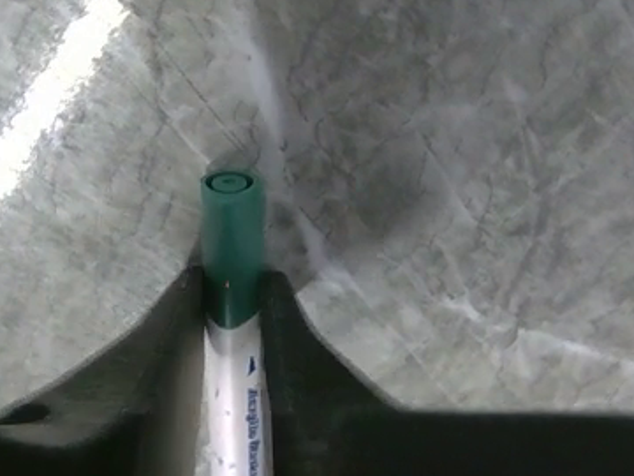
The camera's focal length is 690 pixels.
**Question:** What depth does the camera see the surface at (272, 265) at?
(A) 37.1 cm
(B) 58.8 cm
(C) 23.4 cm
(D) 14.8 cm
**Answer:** (D)

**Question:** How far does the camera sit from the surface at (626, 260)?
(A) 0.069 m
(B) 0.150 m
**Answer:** (B)

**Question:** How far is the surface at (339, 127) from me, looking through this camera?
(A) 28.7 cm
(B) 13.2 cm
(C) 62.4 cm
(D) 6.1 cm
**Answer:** (B)

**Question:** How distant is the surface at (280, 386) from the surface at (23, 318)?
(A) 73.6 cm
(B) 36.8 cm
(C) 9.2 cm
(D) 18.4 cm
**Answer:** (C)

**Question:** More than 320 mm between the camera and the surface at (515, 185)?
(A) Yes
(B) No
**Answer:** (B)

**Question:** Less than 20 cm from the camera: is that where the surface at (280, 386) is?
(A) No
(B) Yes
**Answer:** (B)

